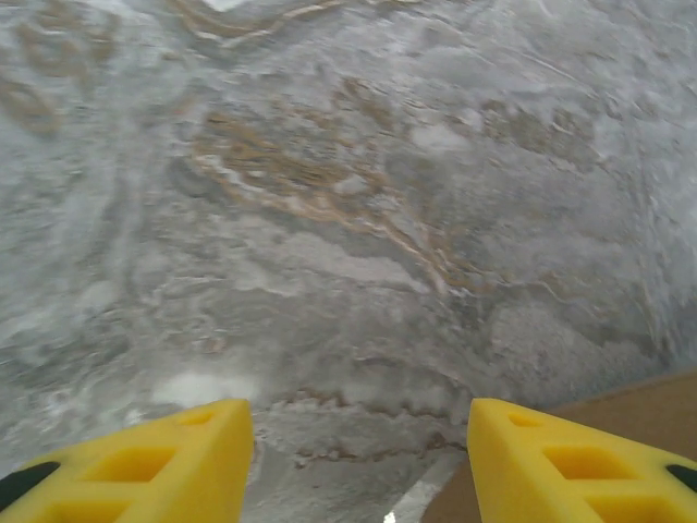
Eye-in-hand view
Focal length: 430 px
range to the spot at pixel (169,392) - 5.2 inches
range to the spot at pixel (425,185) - 8.0 inches
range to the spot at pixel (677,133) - 15.1 inches
